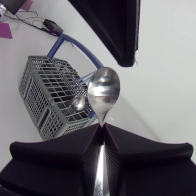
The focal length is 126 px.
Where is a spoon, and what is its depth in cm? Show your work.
Position in the image: (104, 94)
Endpoints: (87, 92), (117, 100)
Apparent span = sqrt((117 - 87)^2 + (100 - 92)^2) = 31 px
Physical span: about 2.4 cm
Depth = focal length * physical span / apparent span = 126 * 2.4 / 31 = 9.8 cm
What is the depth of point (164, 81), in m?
0.68
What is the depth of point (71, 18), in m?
1.01
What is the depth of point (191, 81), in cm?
59.5
